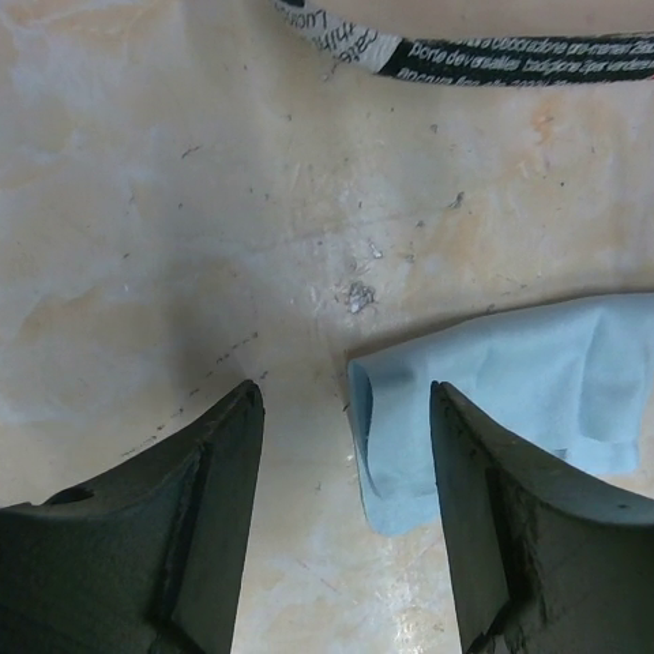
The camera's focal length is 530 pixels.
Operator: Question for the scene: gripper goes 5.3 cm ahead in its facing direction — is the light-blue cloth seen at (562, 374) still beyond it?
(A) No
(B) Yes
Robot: A
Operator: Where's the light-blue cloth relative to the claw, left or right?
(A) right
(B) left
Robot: A
